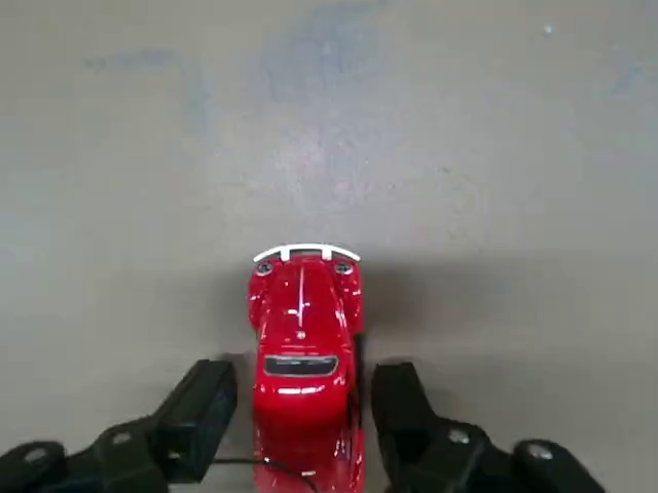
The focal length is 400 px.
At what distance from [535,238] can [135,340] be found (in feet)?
0.59

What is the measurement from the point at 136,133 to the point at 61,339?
100mm

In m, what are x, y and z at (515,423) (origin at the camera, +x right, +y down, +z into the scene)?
(0.079, 0.075, 0.171)

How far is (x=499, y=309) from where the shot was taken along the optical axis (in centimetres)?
16.8

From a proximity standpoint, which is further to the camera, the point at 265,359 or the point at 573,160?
the point at 573,160

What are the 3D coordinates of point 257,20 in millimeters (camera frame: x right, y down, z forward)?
(-32, -98, 168)

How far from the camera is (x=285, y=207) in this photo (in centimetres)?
17.1

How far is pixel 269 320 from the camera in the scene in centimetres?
14.1

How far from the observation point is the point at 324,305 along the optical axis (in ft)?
0.46

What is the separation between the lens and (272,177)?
17.1 cm

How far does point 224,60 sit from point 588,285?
18.2 cm

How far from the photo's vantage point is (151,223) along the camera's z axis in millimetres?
174

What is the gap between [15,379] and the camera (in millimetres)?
181

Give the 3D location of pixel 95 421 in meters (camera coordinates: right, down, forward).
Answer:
(-0.109, 0.078, 0.180)

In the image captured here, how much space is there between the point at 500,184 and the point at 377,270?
0.206ft

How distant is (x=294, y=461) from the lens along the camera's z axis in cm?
13.8

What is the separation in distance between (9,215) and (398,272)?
0.576ft

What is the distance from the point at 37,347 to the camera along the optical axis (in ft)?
0.59

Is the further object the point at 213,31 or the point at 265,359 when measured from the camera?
the point at 213,31

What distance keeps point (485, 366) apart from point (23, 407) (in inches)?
8.26
